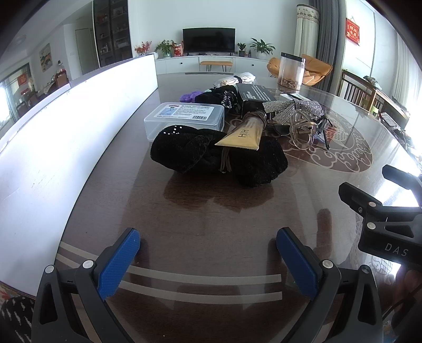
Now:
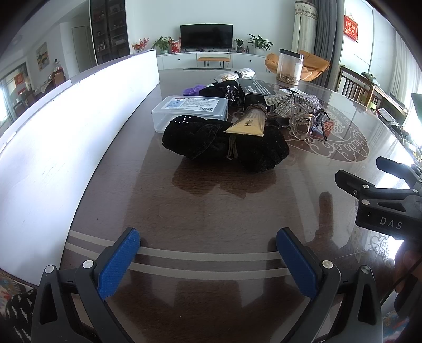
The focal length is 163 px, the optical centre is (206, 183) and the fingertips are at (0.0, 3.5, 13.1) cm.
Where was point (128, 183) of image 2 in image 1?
[118, 197]
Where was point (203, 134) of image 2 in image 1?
[192, 148]
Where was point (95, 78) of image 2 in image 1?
[91, 84]
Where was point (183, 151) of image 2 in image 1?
[172, 166]
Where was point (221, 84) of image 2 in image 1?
[219, 89]
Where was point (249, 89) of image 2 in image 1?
[247, 95]
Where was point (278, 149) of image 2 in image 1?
[275, 163]
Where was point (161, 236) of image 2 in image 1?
[148, 255]
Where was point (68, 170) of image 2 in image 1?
[58, 182]
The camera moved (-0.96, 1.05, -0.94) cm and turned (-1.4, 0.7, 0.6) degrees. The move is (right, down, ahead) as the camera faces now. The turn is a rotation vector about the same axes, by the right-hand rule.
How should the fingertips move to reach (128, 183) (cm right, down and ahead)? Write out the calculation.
Same point in image 1: (118, 197)
Lens distortion: too large to triangulate
Estimated depth ≈ 15.1 cm
Right of the camera ≈ -7.9 cm
Down from the camera ≈ 0.0 cm
Offset = (right, down, depth) - fingertips = (-7.9, 0.0, 15.1) - (0.0, 3.5, 13.1) = (-7.9, -3.5, 2.0) cm
Would closing now pinch that exact spot? no
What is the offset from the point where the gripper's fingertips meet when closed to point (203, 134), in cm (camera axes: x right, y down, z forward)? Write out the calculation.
Same point in image 1: (192, 148)
Lens distortion: small
Corrected for the turn = (192, 148) rotated by (1.4, -0.7, -0.6) degrees = (190, 144)
Shift in x = 190 - 203 = -13 px
Pixels from centre = 190 - 206 = -16 px
Depth = (focal length · move right - pixels from centre · move ahead) / shift = (163 · (-0.96) - (-16) · (-0.94)) / (-13) = (-156.48 - 15.04) / (-13) = -171.52 / (-13) = 13.2 cm
Right of the camera = (x - centre x) · depth / focal length = (203 - 206) · 13.2 / 163 = -0.2 cm
Down from the camera = (y - centre y) · depth / focal length = (134 - 183) · 13.2 / 163 = -4.0 cm
Offset = (right, down, depth) - fingertips = (-0.2, -4.0, 13.2) - (0.0, 3.5, 13.1) = (-0.2, -7.5, 0.1) cm
Would closing now pinch that exact spot? no
